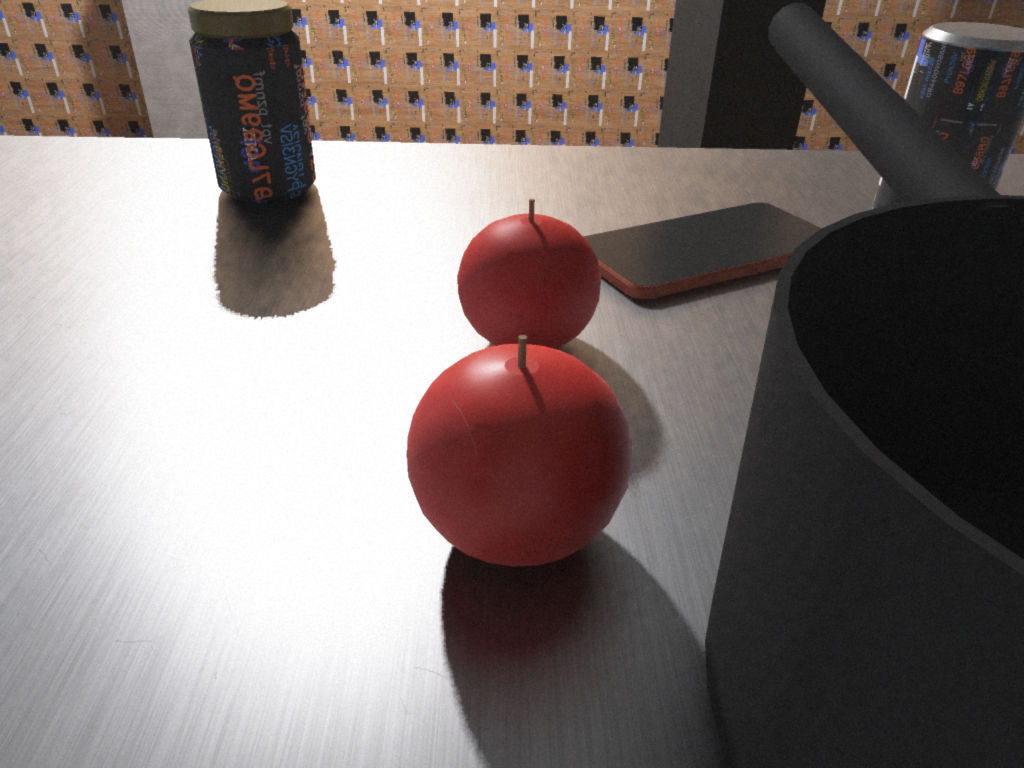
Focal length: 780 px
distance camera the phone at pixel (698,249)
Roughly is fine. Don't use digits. Four hundred fifty-nine millimetres.
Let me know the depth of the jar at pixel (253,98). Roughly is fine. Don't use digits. Four hundred eighty-six millimetres.
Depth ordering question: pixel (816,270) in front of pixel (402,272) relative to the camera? Yes.
